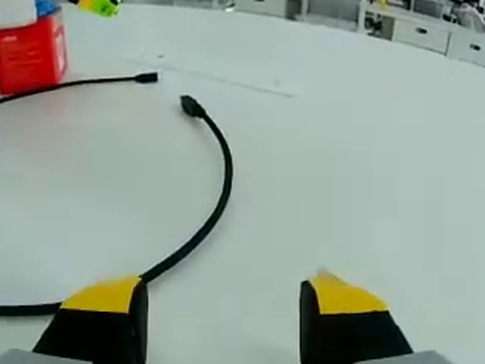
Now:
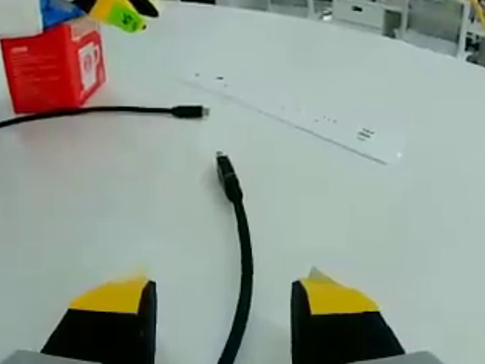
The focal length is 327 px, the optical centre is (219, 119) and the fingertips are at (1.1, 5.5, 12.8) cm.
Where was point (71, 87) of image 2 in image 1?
[52, 67]
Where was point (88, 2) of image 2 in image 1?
out of view
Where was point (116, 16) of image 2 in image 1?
[97, 6]
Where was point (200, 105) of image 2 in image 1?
[155, 72]
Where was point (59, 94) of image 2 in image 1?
[40, 75]
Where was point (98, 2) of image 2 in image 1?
out of view
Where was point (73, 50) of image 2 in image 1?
[53, 38]
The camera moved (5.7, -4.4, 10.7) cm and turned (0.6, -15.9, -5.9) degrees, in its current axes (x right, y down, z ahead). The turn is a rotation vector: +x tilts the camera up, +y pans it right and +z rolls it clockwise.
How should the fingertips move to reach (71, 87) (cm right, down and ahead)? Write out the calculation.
Same point in image 1: (52, 67)
Lens distortion: too large to triangulate
Depth by eye ≈ 31.0 cm
Right of the camera ≈ -15.1 cm
Down from the camera ≈ -3.3 cm
Offset = (right, down, depth) − fingertips = (-15.1, -3.3, 31.0) − (1.1, 5.5, 12.8) = (-16.2, -8.8, 18.2) cm
Between the fingers? no
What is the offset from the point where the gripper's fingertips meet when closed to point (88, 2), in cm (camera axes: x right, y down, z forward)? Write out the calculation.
Same point in image 1: out of view, so can't triangulate
Depth by eye ≈ 24.4 cm
Right of the camera ≈ -10.8 cm
Down from the camera ≈ -9.7 cm
Offset = (right, down, depth) − fingertips = (-10.8, -9.7, 24.4) − (1.1, 5.5, 12.8) = (-11.9, -15.2, 11.6) cm
Between the fingers? no
